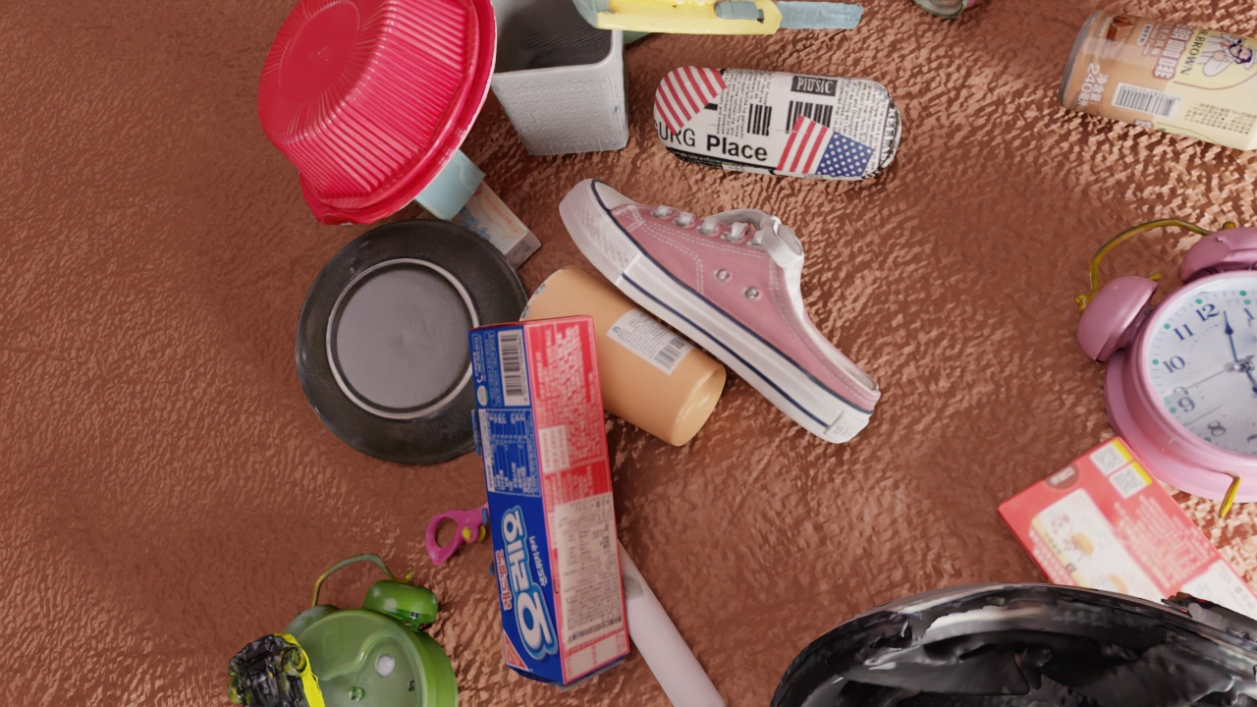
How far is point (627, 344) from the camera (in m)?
0.54
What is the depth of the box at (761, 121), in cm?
59.1
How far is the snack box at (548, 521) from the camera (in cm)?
52.8
